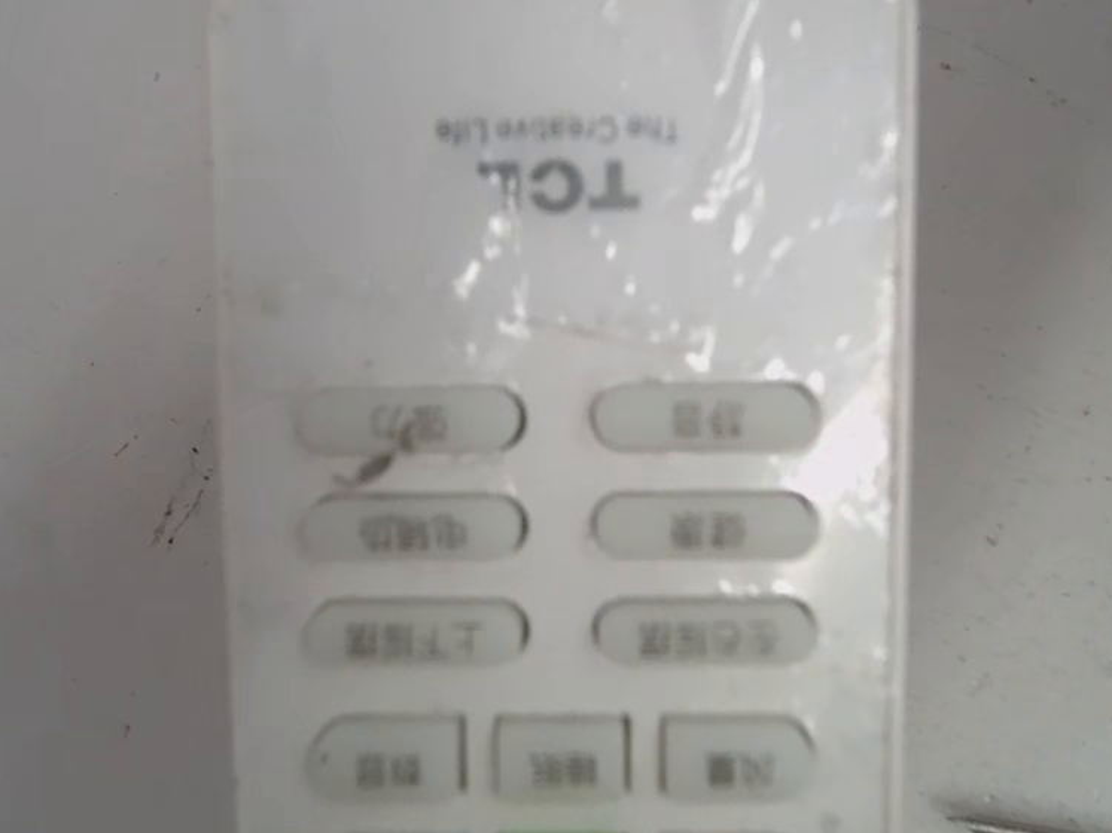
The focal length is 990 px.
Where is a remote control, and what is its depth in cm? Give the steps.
Position in the image: (557, 476)
Opposite edges: (222, 544), (907, 544)
Apparent size = 907 − 222 = 685 px
True size ≈ 5.3 cm
Distance = focal length × true size ÷ apparent size = 990 × 5.3 ÷ 685 = 7.7 cm
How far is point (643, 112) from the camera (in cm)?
7.6
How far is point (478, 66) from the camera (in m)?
0.075
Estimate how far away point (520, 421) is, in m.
0.077
